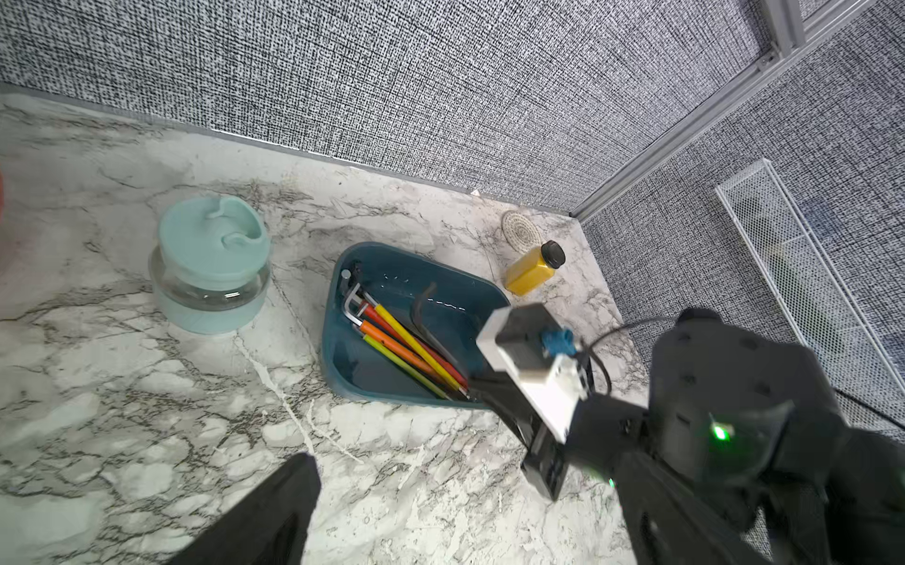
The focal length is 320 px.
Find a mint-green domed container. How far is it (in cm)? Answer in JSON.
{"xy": [209, 263], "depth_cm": 22.0}
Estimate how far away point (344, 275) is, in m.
0.327
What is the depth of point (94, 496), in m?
0.215
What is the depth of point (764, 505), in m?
0.166
